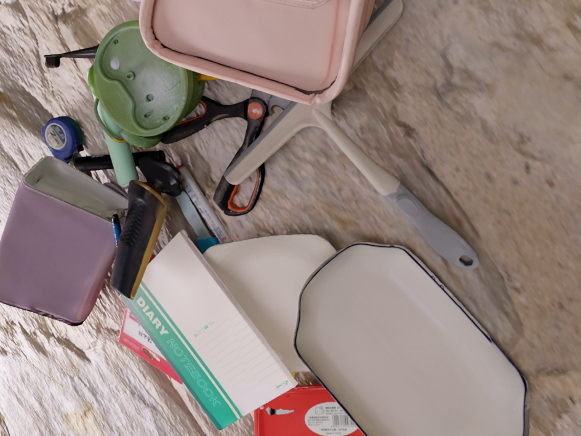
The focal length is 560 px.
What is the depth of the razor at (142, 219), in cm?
65.3
